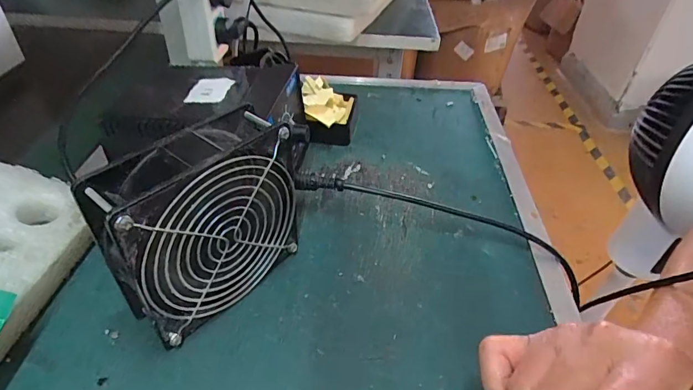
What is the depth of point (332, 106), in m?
0.433
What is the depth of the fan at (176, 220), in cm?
28.0
